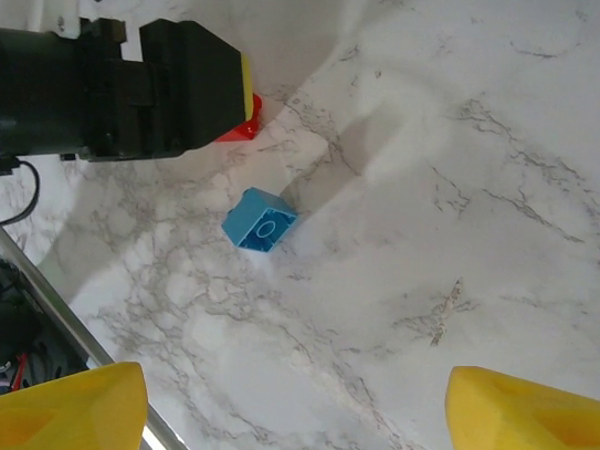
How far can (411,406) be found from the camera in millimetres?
214

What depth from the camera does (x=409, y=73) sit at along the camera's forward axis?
24.3cm

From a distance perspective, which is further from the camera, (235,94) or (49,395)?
(235,94)

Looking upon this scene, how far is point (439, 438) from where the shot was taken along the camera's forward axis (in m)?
0.20

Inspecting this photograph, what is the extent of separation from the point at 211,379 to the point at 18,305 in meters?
0.24

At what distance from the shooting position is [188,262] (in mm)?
313

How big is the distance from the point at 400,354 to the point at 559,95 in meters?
0.14

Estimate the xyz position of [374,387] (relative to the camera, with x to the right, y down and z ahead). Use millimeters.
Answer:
(38, 84, 226)

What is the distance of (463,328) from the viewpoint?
207 mm

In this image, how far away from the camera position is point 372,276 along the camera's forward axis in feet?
0.77

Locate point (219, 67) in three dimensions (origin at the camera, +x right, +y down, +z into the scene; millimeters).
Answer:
(-40, -78, 213)

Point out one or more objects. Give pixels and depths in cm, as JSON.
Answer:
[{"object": "table", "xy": [493, 171], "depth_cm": 21.1}]

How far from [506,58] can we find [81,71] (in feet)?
0.67

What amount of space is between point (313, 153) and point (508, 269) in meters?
0.13

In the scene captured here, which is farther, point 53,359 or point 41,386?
point 53,359

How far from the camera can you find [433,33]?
0.786 feet

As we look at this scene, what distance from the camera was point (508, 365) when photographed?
195mm

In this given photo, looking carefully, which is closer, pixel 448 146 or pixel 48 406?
pixel 48 406
